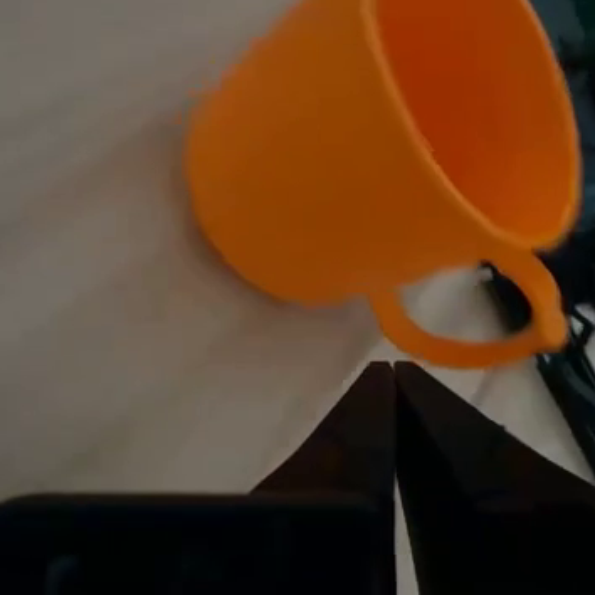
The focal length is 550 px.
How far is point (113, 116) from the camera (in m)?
0.152
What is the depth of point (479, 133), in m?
0.173
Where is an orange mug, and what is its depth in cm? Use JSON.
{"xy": [382, 143], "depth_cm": 11.0}
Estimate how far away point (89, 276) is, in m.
0.141
